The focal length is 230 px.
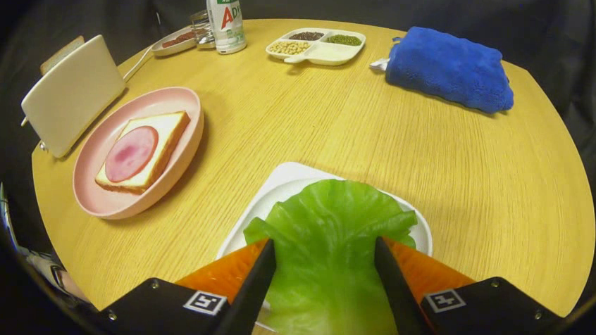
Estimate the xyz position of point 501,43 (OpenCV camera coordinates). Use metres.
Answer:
(0.583, -0.415, 0.371)

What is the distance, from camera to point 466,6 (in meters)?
0.343

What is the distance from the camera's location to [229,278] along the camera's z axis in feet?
0.337

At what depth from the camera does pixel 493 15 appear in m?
0.316

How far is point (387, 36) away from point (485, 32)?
0.322 meters

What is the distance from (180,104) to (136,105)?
4.45 inches

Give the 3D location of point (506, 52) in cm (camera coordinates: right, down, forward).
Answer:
(61.0, -39.1, 38.3)

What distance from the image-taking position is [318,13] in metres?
0.553

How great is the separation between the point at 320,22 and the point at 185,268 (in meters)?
0.732

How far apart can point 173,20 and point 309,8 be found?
66.8cm

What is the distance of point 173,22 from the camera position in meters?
0.732

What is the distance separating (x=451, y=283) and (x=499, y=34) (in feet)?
2.491

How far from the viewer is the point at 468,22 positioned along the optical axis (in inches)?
15.01

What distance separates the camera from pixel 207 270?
0.357ft

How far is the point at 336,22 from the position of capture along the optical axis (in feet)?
1.799

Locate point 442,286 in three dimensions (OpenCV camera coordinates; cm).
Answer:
(6.6, 6.8, 8.1)

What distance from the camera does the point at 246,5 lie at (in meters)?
0.597
